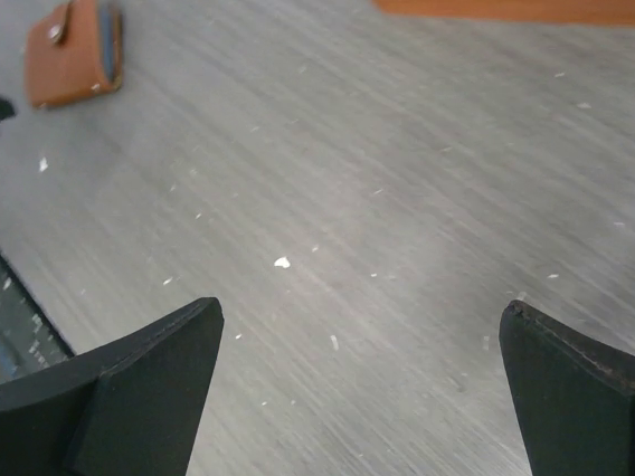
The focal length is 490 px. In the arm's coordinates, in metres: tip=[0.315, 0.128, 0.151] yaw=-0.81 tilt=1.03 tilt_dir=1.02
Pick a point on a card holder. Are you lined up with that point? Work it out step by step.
Card holder: pixel (74, 39)
Going straight down, the gripper lands at: (455, 305)
Offset right in the image ≈ -0.305 m
Offset up in the image ≈ 0.218 m
Image right, in the arm's axes = (cos(yaw), sin(yaw)) = (cos(-0.81), sin(-0.81)) = (0.689, -0.724)
Image up, in the arm's axes = (-sin(yaw), cos(yaw)) = (0.724, 0.689)
Move = offset right · image right + offset up · image up = -0.305 · (0.689, -0.724) + 0.218 · (0.724, 0.689) = (-0.052, 0.371) m
Goal = tip + move = (0.315, 0.128) + (-0.052, 0.371) = (0.263, 0.499) m
Distance to move = √((-0.052)² + 0.371²) = 0.375 m
Lined up (within 0.02 m)? 0.375 ≥ 0.02, so no
